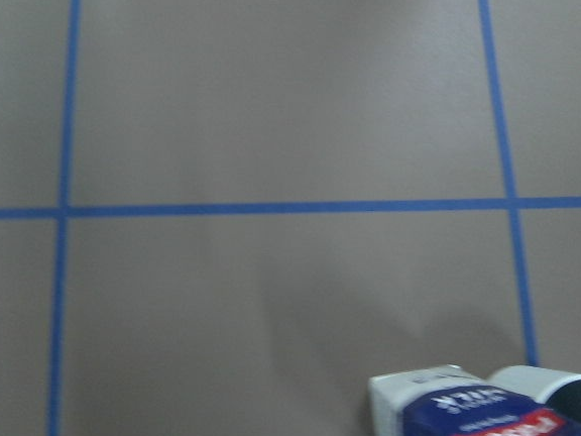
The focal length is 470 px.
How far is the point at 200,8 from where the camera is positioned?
0.457 meters

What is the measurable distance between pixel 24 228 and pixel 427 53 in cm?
40.0

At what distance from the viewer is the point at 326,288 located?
401 millimetres

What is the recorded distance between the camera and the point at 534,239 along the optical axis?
404 mm

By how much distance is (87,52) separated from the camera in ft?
1.481

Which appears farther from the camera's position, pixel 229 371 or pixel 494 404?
pixel 229 371

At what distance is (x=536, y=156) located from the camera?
41.8 cm

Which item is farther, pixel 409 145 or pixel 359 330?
pixel 409 145

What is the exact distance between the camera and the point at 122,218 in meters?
0.418

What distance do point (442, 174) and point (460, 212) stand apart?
38 millimetres

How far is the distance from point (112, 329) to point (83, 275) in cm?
5.5

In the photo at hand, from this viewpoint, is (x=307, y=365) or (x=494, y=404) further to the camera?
(x=307, y=365)

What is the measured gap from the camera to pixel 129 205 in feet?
1.375

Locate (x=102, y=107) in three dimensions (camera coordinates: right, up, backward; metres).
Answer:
(-0.175, 0.103, -0.440)

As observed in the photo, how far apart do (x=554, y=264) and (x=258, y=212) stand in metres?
0.258

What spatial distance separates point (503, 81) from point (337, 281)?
240 millimetres

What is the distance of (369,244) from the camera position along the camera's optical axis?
1.334 feet

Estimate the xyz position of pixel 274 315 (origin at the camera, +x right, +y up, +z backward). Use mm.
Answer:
(-13, -83, -397)

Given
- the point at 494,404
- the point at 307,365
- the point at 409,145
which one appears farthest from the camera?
the point at 409,145

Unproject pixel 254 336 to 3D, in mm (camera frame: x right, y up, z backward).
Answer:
(-30, -100, -395)

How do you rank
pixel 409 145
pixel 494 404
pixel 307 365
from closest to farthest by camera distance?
pixel 494 404 < pixel 307 365 < pixel 409 145

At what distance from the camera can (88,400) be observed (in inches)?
15.32

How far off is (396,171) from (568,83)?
181 mm
